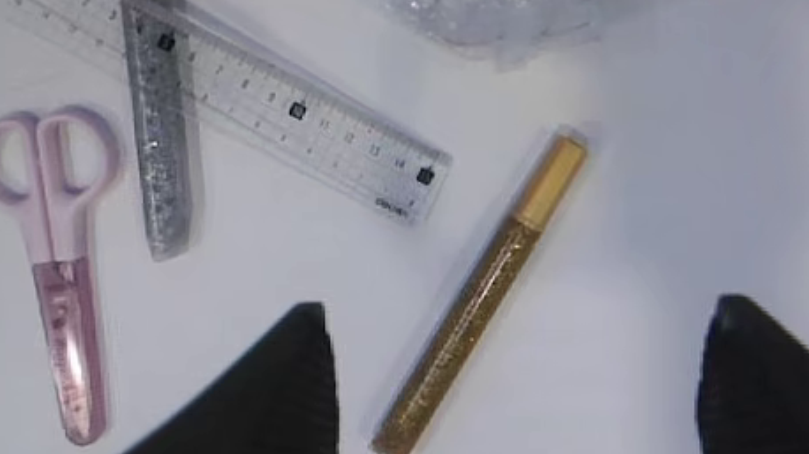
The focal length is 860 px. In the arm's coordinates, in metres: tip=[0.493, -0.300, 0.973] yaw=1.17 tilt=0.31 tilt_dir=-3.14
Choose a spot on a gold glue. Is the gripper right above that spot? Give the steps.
Gold glue: pixel (477, 301)
Going straight down, the gripper lands at: (569, 146)
Gap right in the picture: about -0.031 m
Gap up in the picture: about -0.053 m
Picture right, in the arm's axes = (cos(yaw), sin(yaw)) = (cos(1.17), sin(1.17)) = (0.390, 0.921)
Picture up, in the arm's axes = (-sin(yaw), cos(yaw)) = (-0.921, 0.390)
Move = gap right * picture right + gap up * picture up = -0.031 * (0.390, 0.921) + (-0.053) * (-0.921, 0.390) = (0.037, -0.049) m
Target = tip + move = (0.493, -0.300) + (0.037, -0.049) = (0.530, -0.349) m
Distance to move = sqrt(0.037^2 + (-0.049)^2) = 0.061 m
Lined up (within 0.02 m)? 0.061 >= 0.02, so no
